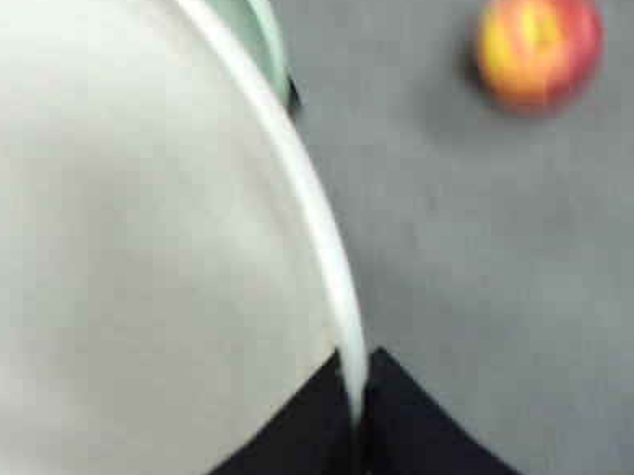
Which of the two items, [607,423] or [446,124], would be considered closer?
[607,423]

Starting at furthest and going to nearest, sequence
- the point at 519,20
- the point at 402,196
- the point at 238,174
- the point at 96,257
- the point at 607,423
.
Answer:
the point at 402,196
the point at 519,20
the point at 607,423
the point at 96,257
the point at 238,174

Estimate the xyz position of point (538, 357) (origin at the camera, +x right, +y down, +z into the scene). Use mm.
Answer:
(124, 67, 407)

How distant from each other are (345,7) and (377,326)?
232 millimetres

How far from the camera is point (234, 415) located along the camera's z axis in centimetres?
15.2

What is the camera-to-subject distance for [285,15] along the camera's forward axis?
528 mm

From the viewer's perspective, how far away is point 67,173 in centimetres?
15.9

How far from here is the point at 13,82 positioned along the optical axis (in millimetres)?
158

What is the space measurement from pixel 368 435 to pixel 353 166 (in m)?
0.368

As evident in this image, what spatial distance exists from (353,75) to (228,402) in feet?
1.239

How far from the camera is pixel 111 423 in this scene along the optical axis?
6.75 inches

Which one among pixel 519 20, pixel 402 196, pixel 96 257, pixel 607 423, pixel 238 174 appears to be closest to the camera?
pixel 238 174

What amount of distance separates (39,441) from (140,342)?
0.045m

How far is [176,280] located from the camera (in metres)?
0.152

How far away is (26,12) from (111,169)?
3.5 cm

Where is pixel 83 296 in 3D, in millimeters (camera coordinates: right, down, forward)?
(-51, 13, 166)

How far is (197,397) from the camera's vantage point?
157mm

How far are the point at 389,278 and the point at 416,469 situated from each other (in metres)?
0.356

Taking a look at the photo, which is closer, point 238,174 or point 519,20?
point 238,174

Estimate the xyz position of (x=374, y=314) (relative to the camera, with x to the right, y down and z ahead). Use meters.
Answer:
(0.034, 0.046, 0.437)

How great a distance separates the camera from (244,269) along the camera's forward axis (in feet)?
0.461

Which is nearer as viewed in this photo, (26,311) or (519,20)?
(26,311)

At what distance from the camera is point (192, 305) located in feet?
0.495
